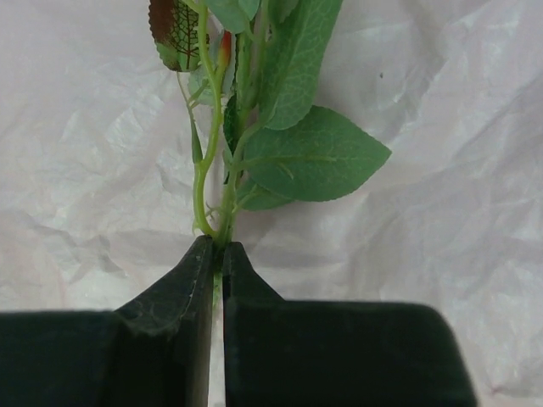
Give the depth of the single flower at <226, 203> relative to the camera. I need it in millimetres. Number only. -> 131
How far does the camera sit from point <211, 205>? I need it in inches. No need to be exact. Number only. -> 6
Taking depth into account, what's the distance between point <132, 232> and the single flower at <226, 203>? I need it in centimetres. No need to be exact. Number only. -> 6
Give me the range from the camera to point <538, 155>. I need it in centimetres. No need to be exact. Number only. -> 13
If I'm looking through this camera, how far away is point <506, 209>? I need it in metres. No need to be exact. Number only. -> 0.14
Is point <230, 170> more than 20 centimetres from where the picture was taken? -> No
